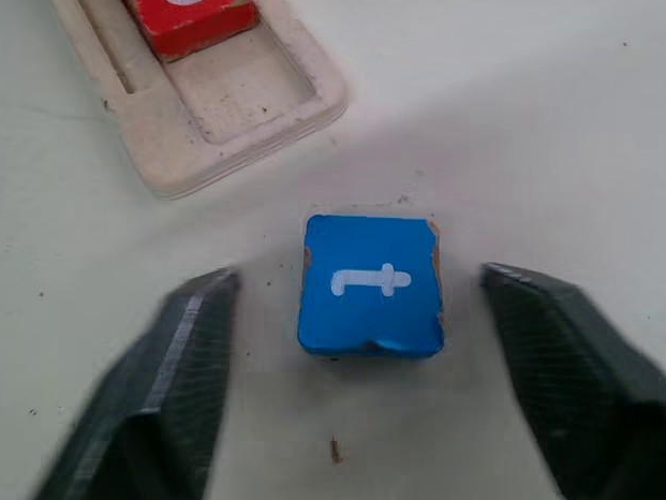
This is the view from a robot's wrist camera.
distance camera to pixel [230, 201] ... 11 cm.
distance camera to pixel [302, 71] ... 12 cm.
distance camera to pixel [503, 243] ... 11 cm.
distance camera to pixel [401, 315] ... 9 cm.
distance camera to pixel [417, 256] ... 9 cm.
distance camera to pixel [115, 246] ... 11 cm.
